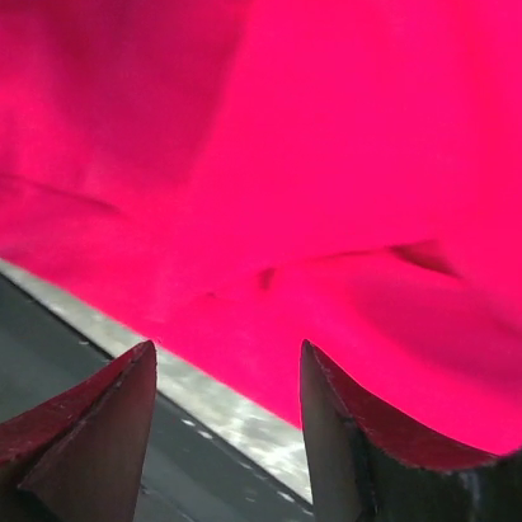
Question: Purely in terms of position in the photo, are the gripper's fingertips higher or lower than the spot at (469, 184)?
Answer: lower

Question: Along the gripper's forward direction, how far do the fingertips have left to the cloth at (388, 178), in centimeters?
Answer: 5.8

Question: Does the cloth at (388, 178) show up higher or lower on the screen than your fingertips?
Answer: higher

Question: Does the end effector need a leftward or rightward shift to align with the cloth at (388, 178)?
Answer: right

